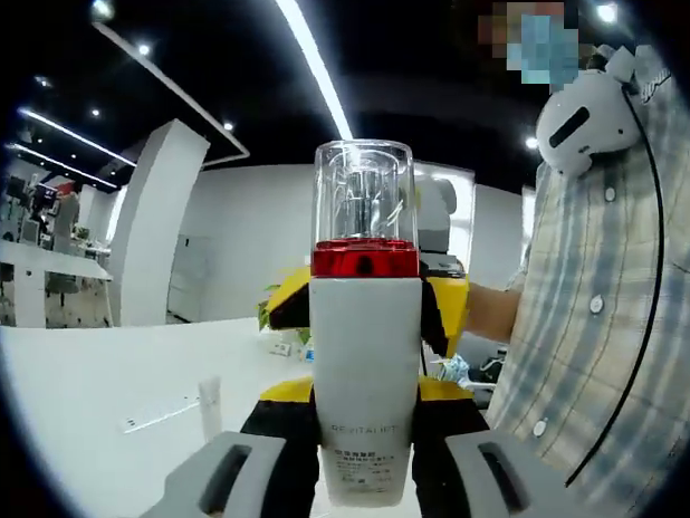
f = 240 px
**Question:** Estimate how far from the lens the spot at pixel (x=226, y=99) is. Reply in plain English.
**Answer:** The spot at pixel (x=226, y=99) has a depth from the camera of 2.010m.

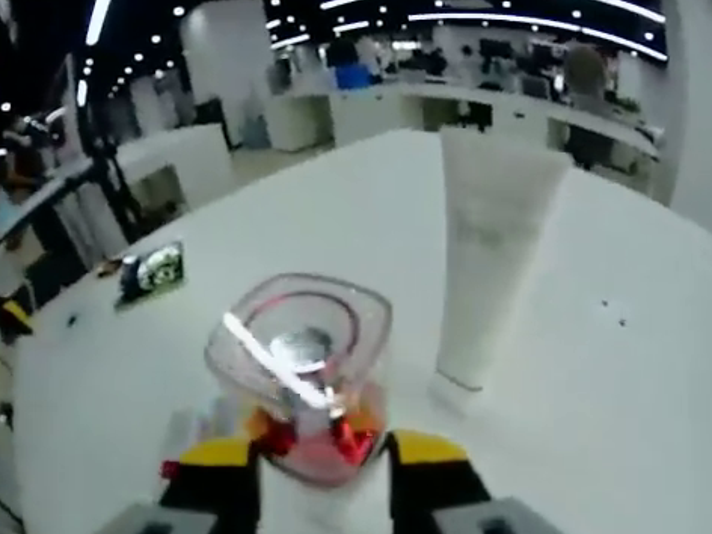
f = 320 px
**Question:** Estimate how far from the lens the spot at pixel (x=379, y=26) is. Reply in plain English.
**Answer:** The spot at pixel (x=379, y=26) has a depth from the camera of 4.630m.

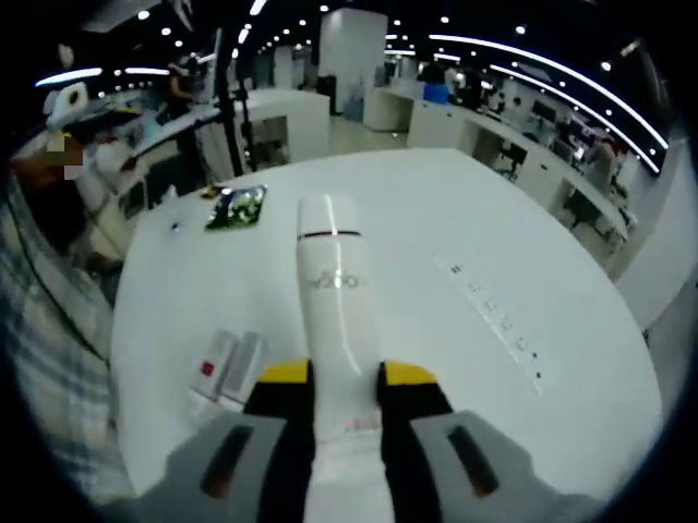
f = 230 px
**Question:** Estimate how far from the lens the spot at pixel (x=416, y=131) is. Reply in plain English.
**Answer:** The spot at pixel (x=416, y=131) has a depth from the camera of 2.429m.

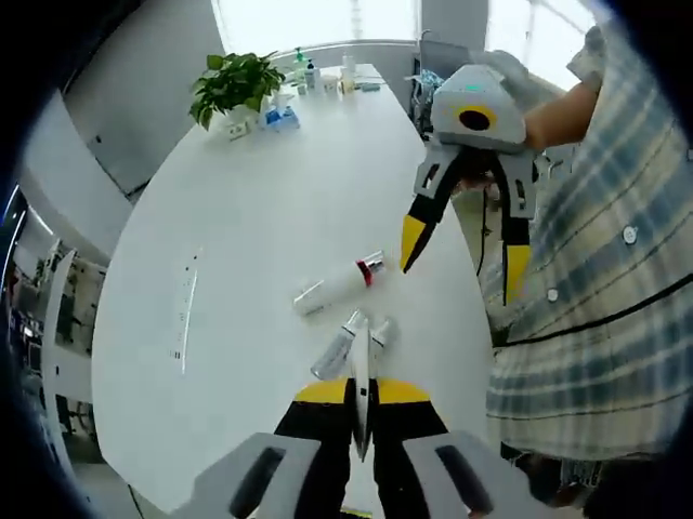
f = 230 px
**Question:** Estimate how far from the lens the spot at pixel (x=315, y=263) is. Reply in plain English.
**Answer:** The spot at pixel (x=315, y=263) has a depth from the camera of 0.403m.

